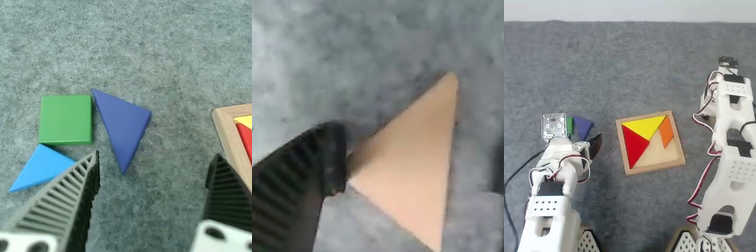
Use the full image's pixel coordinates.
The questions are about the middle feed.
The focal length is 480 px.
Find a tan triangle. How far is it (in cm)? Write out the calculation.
Position in the image: (414, 170)
Endpoints: (352, 153), (449, 163)
Apparent size = √((449 - 352)² + (163 - 153)²) = 98 px
Actual size ≈ 2.3 cm
Depth = focal length · actual size / apparent size = 480 · 2.3 / 98 = 11.3 cm
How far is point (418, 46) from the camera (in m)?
0.10
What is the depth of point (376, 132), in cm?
11.3
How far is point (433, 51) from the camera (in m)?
0.11
